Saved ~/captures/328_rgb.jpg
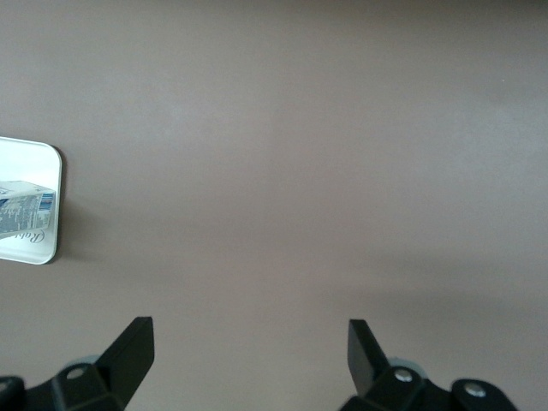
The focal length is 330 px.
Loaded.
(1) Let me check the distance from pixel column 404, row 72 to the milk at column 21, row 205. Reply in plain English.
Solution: Around 25.6 inches, point to point.
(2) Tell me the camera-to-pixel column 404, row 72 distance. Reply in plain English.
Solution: 20.8 inches from the camera.
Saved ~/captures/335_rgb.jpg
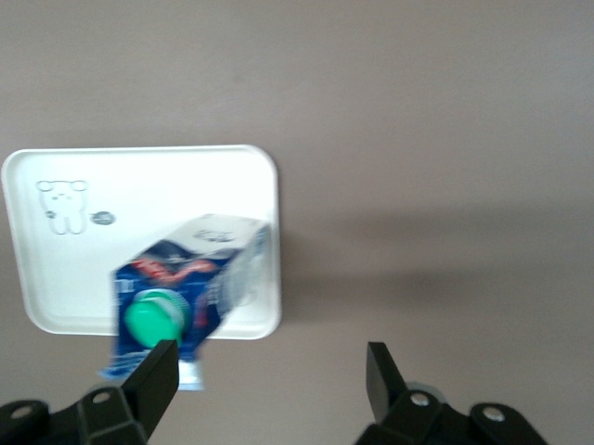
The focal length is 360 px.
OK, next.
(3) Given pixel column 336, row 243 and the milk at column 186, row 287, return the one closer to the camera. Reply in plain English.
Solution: That would be the milk at column 186, row 287.
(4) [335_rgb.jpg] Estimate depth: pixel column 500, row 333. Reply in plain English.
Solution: Depth: 15.9 inches.
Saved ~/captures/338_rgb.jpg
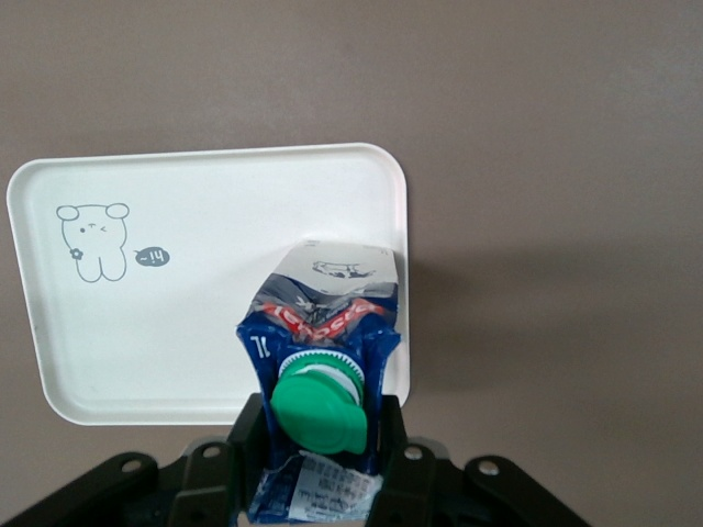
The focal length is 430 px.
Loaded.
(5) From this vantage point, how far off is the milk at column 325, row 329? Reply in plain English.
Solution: Estimated at 6.0 inches.
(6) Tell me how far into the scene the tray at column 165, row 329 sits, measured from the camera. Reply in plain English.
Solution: Somewhere near 13.9 inches.
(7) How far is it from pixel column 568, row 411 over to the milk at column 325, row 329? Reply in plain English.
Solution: It's about 11.3 inches.
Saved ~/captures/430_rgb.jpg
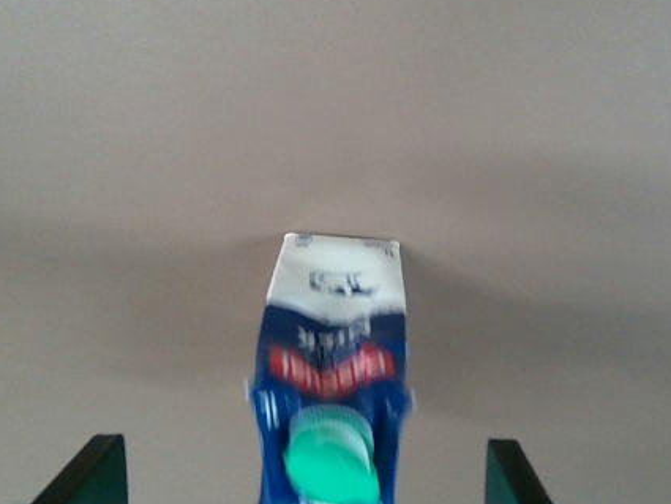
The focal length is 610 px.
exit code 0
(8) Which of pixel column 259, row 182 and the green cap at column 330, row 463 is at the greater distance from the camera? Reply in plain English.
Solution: Looks like pixel column 259, row 182.
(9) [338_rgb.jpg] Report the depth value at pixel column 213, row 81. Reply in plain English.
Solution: Depth: 12.5 inches.
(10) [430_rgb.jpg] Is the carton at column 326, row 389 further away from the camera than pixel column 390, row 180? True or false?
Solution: false
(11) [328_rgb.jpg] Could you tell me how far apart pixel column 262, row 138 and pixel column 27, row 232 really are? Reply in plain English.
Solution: They're about 18.3 inches apart.
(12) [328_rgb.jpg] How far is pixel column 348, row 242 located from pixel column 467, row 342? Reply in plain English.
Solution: approx 10.7 inches
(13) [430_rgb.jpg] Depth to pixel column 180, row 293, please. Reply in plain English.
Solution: Its depth is about 16.5 inches.
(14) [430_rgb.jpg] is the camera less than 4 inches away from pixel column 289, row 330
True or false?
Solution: false
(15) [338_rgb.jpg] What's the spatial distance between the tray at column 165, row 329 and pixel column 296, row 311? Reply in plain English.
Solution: Approximately 9.4 inches.
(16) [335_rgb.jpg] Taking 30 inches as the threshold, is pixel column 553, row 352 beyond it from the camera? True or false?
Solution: false
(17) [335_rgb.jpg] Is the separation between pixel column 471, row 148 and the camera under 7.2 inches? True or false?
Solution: false
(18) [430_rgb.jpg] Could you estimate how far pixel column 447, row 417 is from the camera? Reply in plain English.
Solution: Depth: 17.2 inches.
